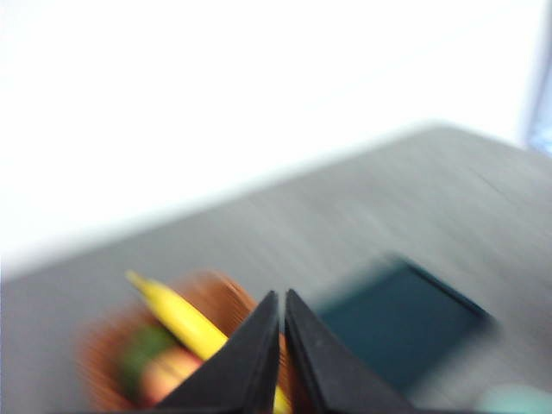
Question: Report the point-to-point distance between the spot at (232,306) and the spot at (100,359). I need it in m.
Answer: Roughly 0.152 m.

Question: What's the distance from my viewpoint to the spot at (0,188) in m?
Answer: Roughly 0.583 m.

Question: What's the depth to the spot at (147,354) in m?
Answer: Roughly 0.406 m.

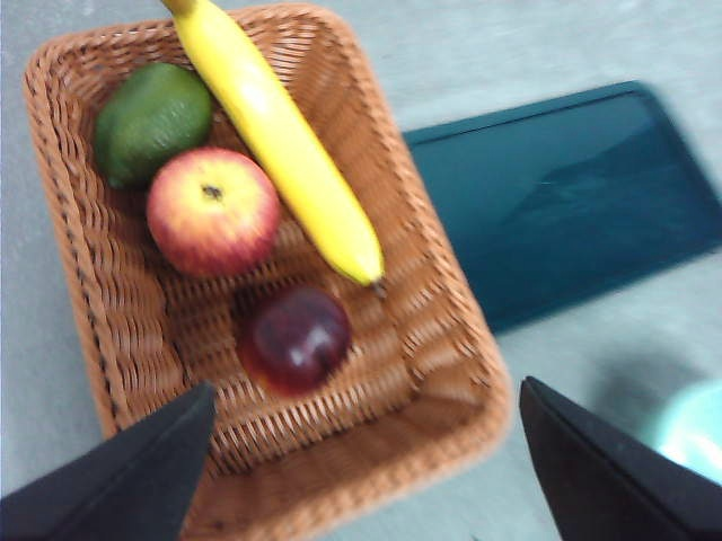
Question: Report the point-to-point distance between the spot at (186,460) and the spot at (100,392). I need it in m.
Answer: Roughly 0.157 m.

Question: What's the distance from my viewpoint to the spot at (525,289) in m?
Answer: Roughly 0.364 m.

Question: What's the depth to the spot at (625,89) in m?
Answer: Roughly 0.447 m.

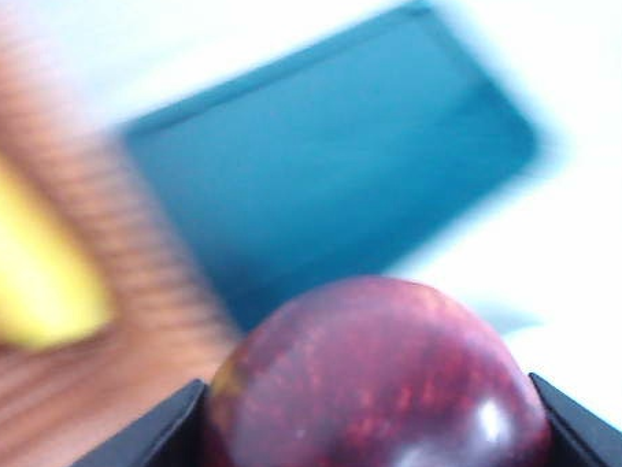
Question: Report the point-to-point distance between the spot at (384,422) and the spot at (189,167). I need it in m.
Answer: Roughly 0.302 m.

Question: What's the distance from my viewpoint to the spot at (384,422) in m?
Answer: Roughly 0.085 m.

Question: What's the depth to the spot at (608,370) in m?
Answer: Roughly 0.370 m.

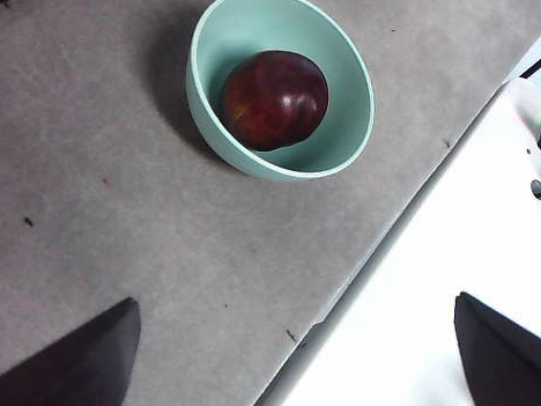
Question: Report the point-to-point distance between the spot at (347,342) and the spot at (298,128). I need it in m.
Answer: Roughly 0.141 m.

Question: What's the distance from my viewpoint to the spot at (156,178) in m?
Answer: Roughly 0.308 m.

Question: What's the depth to the spot at (69,184) in m?
Answer: Roughly 0.284 m.

